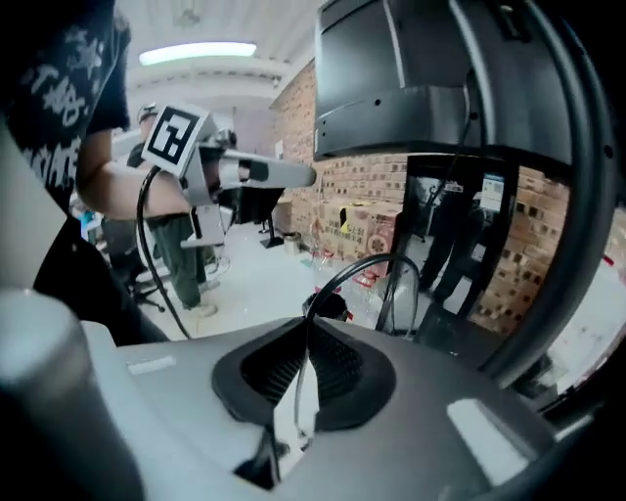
Q: Can you tell me whether pixel 212,305 or pixel 298,170 is closer to the camera? Format: JSON
A: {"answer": "pixel 298,170"}
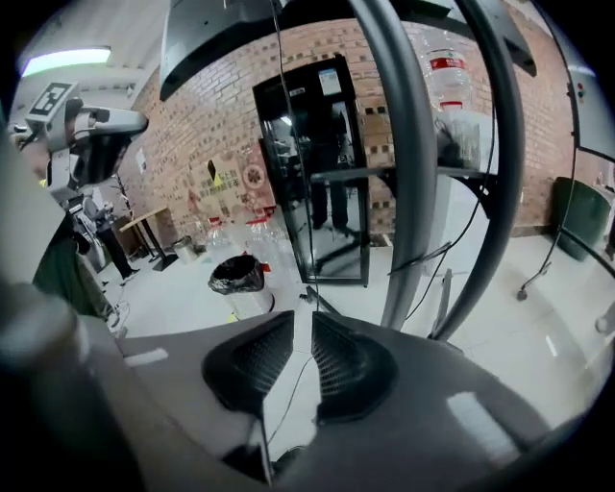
Q: Can you tell me whether pixel 394,209 or pixel 245,200 is closer to the camera? Format: JSON
A: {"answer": "pixel 245,200"}
